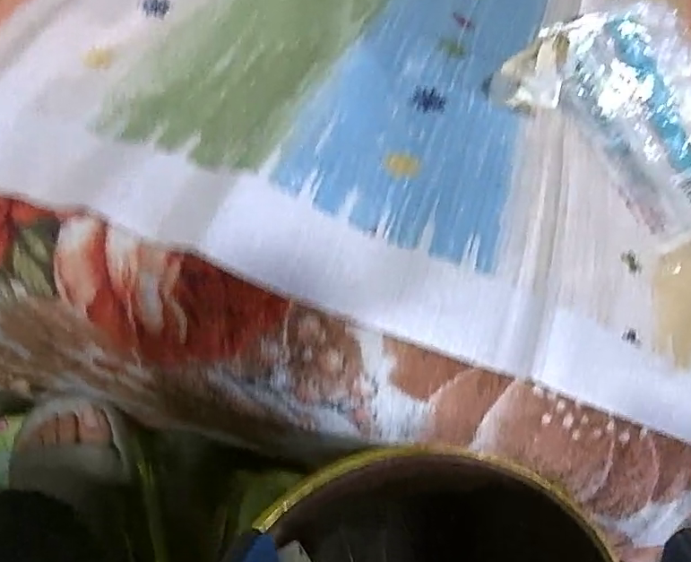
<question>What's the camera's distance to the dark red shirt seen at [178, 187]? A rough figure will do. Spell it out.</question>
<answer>not in the image</answer>
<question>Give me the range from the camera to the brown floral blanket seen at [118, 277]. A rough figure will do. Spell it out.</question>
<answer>twenty-four centimetres</answer>
